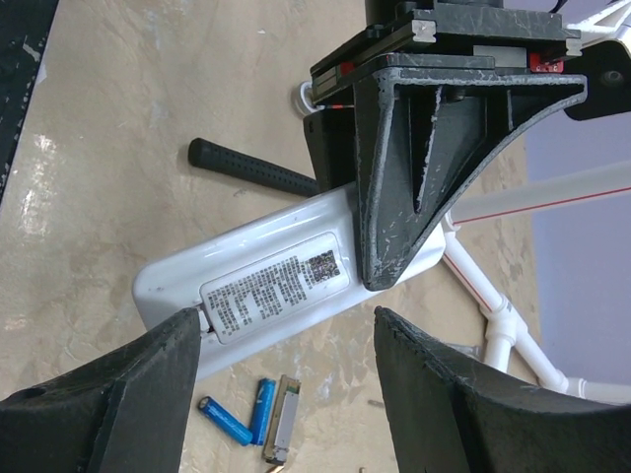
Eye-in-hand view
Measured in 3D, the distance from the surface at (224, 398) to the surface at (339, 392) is 4 in.
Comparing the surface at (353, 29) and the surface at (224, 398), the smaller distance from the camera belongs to the surface at (224, 398).
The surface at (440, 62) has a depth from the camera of 6 in.
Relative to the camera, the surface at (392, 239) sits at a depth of 7 in.
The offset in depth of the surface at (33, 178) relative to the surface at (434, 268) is -10 in.
